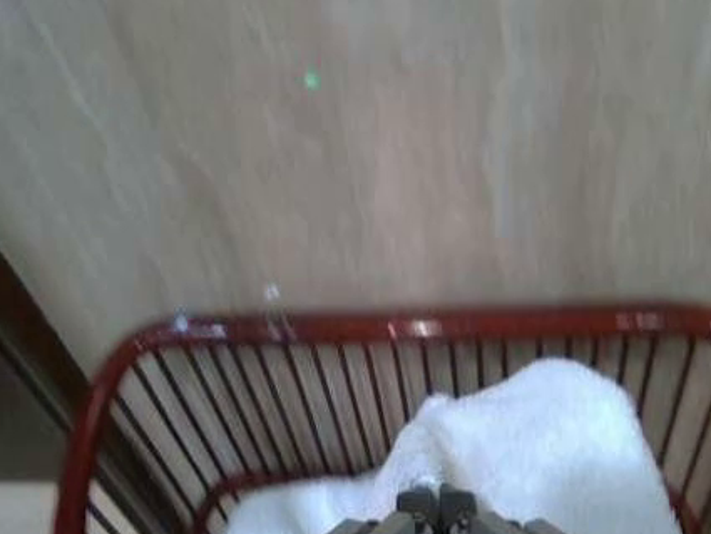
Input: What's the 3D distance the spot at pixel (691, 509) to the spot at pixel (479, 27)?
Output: Looks like 0.289m.
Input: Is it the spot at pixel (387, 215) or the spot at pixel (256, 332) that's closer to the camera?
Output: The spot at pixel (387, 215), it seems.
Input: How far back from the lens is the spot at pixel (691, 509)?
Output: Looks like 0.344m.
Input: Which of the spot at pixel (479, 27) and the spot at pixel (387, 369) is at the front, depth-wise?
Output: That's the spot at pixel (479, 27).
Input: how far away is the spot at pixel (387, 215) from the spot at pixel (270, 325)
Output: approx 0.100m
